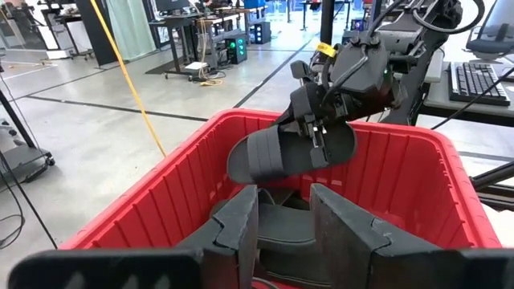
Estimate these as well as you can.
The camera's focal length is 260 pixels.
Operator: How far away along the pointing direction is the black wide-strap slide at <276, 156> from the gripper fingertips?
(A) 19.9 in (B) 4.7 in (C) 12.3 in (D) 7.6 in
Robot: C
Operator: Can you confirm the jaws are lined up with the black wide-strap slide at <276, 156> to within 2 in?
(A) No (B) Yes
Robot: A
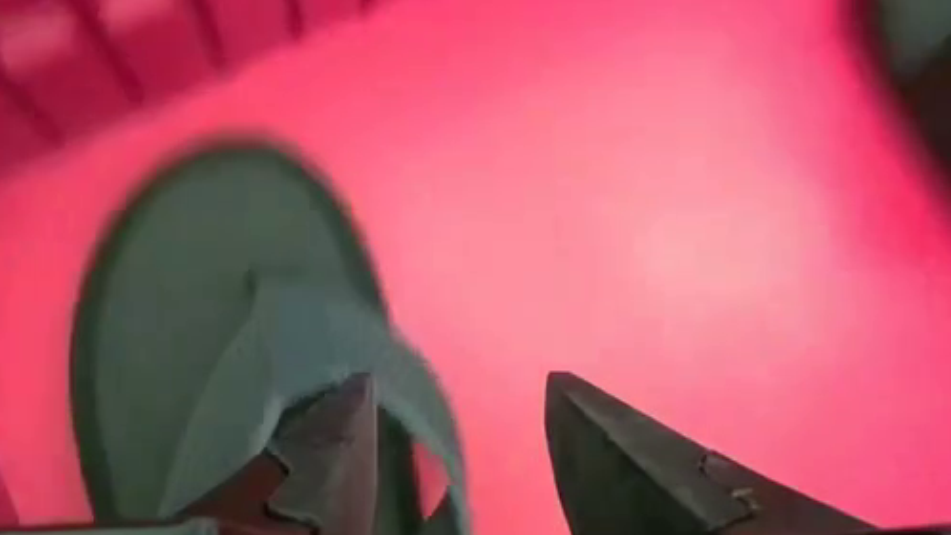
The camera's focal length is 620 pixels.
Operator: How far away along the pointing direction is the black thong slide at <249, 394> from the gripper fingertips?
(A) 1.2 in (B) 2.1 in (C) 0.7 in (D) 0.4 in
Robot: B
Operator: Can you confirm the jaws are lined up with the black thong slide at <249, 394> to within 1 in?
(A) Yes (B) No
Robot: B
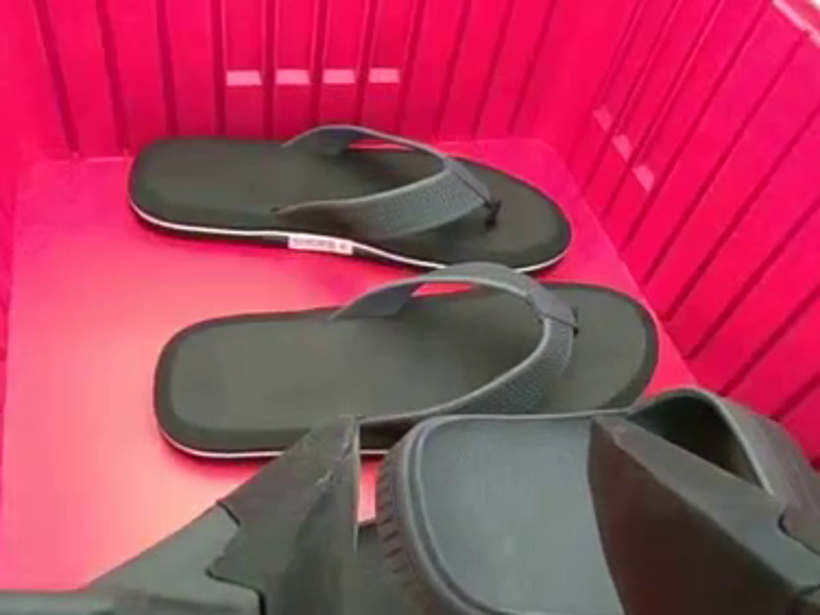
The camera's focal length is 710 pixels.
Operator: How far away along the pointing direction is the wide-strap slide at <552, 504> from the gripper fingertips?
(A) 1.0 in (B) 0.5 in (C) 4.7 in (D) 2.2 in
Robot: C
